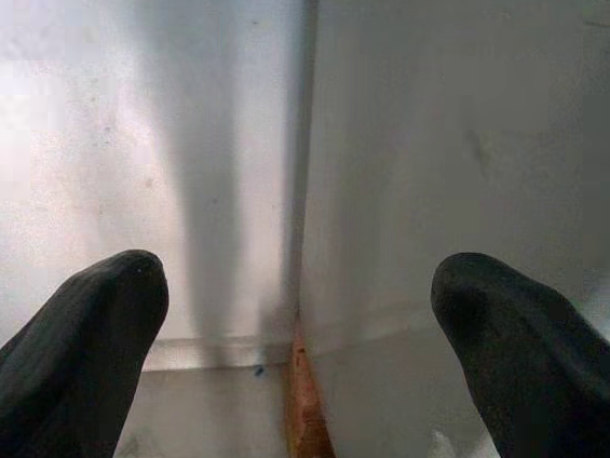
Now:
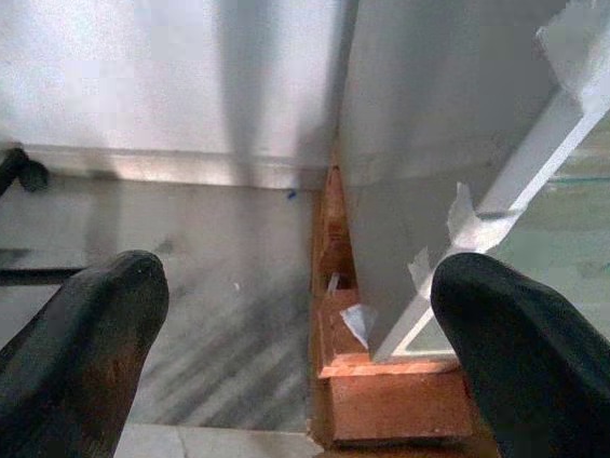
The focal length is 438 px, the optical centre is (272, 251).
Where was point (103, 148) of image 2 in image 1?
hidden
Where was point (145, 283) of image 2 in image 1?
on the gripper
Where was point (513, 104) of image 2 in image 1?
hidden
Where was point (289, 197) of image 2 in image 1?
[257, 373]
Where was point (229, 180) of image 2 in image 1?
[197, 364]
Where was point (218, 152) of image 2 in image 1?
[186, 338]
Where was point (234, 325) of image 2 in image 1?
out of view
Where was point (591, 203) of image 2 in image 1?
hidden
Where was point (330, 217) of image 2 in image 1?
[304, 405]
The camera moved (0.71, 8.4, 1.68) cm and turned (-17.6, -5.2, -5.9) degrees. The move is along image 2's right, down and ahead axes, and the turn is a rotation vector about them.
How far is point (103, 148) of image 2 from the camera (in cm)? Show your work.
In image 1: hidden, so can't triangulate
Depth ≈ 87.6 cm
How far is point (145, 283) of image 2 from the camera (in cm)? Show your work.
In image 1: it moves with the camera, so can't triangulate
Depth ≈ 8.9 cm
